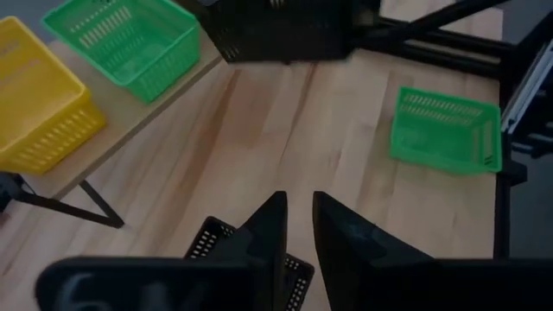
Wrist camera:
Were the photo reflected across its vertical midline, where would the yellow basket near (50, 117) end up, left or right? right
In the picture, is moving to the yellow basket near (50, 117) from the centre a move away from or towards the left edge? towards
